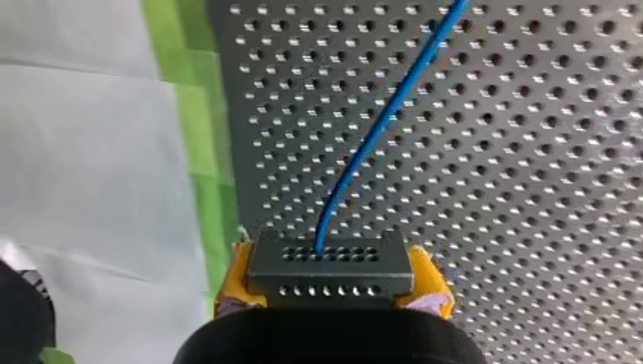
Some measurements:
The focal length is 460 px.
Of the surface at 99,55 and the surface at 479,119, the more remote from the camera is the surface at 99,55.
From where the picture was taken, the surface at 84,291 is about 57.4 centimetres away.
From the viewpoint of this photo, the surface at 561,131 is 30.4 centimetres away.
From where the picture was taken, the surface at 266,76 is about 33.5 centimetres away.
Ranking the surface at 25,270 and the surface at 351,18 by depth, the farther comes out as the surface at 25,270.
